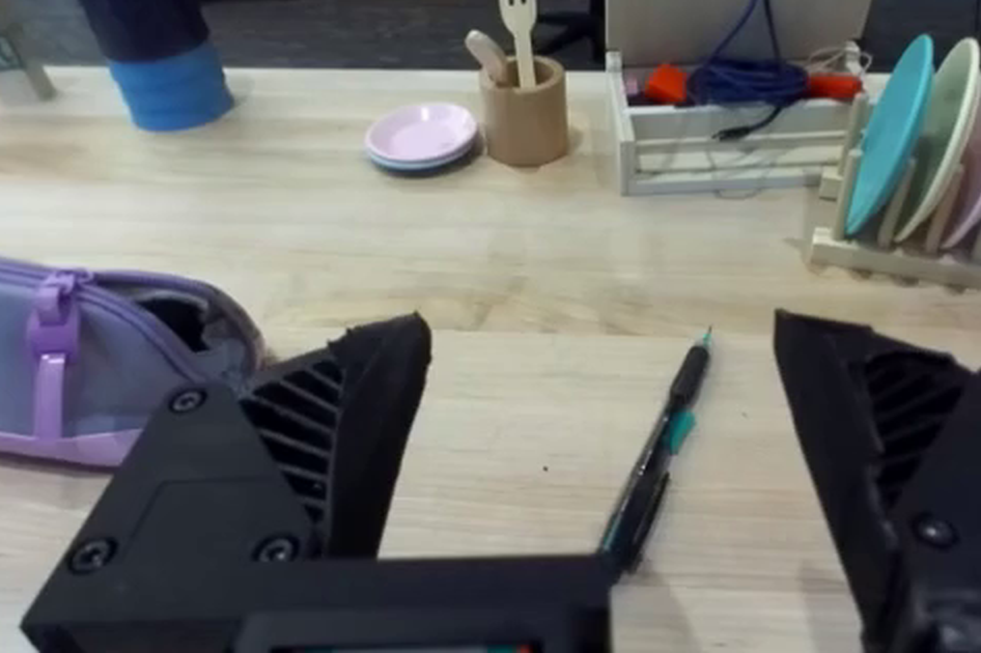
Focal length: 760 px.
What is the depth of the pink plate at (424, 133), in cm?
55.4
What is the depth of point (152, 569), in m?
0.104
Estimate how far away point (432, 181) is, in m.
0.518
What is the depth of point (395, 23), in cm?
296.8
